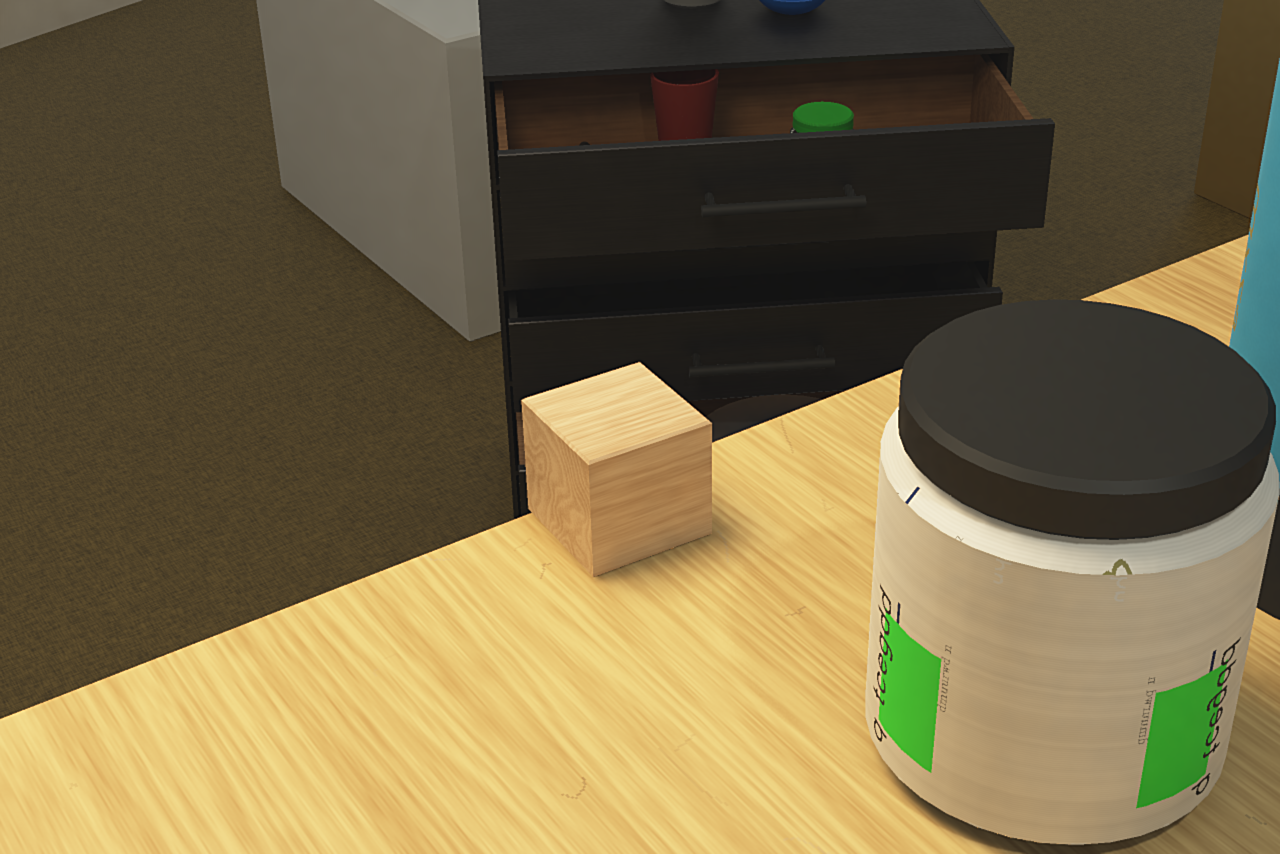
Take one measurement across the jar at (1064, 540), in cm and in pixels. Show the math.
Actual span ≈ 12.8 cm
Opposite edges: (1005, 835), (1113, 304)
Apparent span = √((1113 - 1005)² + (835 - 304)²) = 542 px
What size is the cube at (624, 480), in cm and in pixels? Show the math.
Actual span ≈ 5.5 cm
Opposite edges: (591, 377), (648, 556)
Apparent span = √((648 - 591)² + (556 - 377)²) = 188 px
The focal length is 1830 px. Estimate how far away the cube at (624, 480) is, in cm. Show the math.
Depth = focal length · actual span / apparent span = 1830 · 5.5 / 188 = 53.5 cm
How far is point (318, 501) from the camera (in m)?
2.176
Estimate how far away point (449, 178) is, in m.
2.374
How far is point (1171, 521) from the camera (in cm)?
38.2
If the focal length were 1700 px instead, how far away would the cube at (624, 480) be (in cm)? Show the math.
Depth = focal length · actual span / apparent span = 1700 · 5.5 / 188 = 49.7 cm
